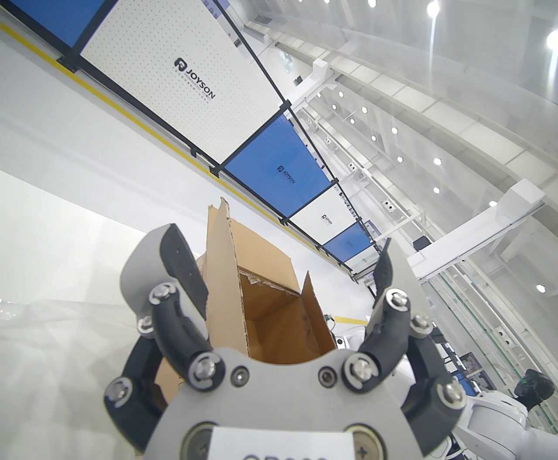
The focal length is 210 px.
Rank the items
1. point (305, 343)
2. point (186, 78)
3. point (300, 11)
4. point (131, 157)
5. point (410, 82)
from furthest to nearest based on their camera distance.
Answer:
point (300, 11), point (410, 82), point (186, 78), point (131, 157), point (305, 343)

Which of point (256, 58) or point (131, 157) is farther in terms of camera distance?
point (256, 58)

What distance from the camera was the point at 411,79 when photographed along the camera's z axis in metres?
6.683

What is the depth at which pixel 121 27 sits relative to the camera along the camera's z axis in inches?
54.16

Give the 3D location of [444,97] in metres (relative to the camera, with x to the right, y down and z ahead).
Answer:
(5.071, -4.243, 6.246)

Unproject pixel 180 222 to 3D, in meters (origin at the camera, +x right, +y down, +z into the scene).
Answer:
(-0.749, -0.057, 1.483)

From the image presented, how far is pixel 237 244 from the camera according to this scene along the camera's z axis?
0.432m

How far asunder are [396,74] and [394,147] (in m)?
2.494

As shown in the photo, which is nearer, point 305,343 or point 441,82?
point 305,343

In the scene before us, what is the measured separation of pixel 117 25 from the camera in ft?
4.457

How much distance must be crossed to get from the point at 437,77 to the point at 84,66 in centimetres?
841.4

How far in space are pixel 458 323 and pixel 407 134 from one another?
708.4 cm

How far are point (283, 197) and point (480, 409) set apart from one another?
2.859m

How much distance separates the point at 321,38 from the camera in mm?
8134

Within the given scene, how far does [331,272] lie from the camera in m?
4.187

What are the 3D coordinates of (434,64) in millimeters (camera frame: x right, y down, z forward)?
(4431, -4930, 5712)

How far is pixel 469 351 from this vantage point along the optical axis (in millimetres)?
6772

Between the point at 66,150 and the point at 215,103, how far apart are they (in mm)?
1297

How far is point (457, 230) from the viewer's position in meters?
5.815

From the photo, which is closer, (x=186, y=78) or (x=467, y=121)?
(x=186, y=78)

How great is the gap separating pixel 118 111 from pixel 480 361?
36.027 feet

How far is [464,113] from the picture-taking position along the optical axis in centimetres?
602.4

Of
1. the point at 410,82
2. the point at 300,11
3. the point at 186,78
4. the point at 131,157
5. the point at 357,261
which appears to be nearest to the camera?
the point at 131,157
